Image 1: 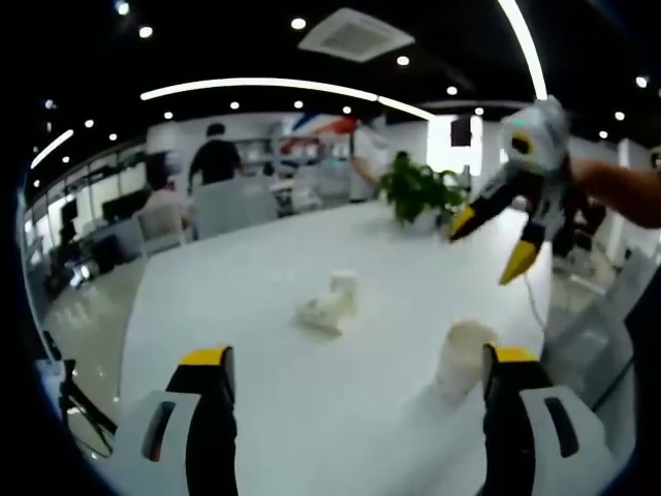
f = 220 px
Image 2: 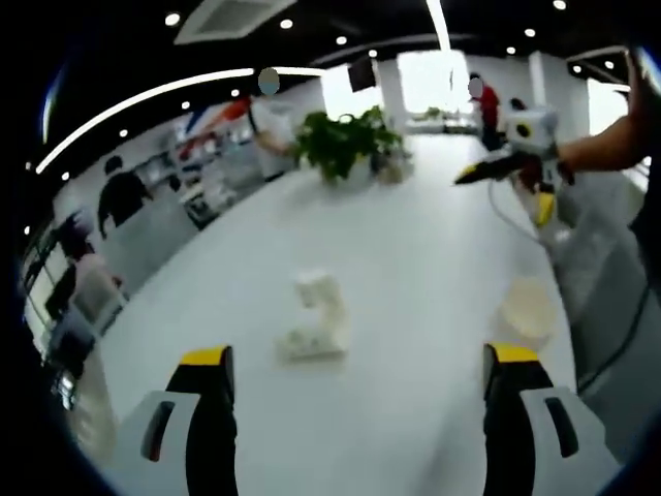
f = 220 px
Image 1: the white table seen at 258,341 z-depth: 0.35 m.
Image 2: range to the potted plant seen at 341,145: 0.63 m.
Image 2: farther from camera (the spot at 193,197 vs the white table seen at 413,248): The spot at 193,197.
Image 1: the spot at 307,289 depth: 0.52 m.
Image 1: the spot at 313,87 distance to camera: 3.08 m.
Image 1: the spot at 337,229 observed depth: 0.95 m.
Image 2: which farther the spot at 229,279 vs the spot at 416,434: The spot at 229,279.
